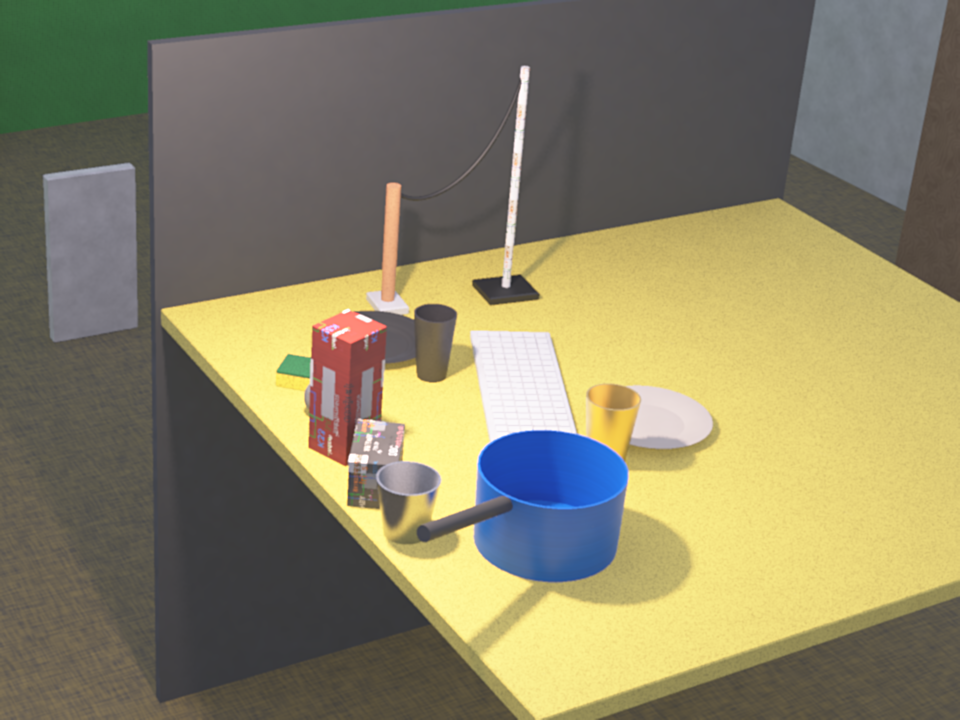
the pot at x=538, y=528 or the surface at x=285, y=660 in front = pot at x=538, y=528
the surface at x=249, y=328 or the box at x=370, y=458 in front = box at x=370, y=458
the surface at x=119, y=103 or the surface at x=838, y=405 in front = surface at x=838, y=405
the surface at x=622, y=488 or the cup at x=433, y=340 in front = surface at x=622, y=488
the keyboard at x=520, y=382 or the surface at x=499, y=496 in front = surface at x=499, y=496
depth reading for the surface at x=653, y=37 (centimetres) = 321
